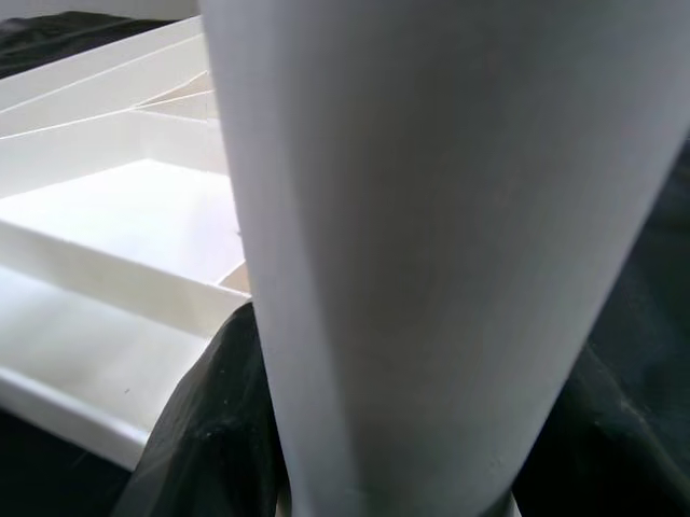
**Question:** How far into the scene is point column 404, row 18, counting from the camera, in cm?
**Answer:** 3.9 centimeters

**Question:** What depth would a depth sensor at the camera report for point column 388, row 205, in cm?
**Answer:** 4.7 centimeters

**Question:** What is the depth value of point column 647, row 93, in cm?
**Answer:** 4.3 centimeters

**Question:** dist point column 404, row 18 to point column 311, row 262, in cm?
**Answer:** 2.8 centimeters

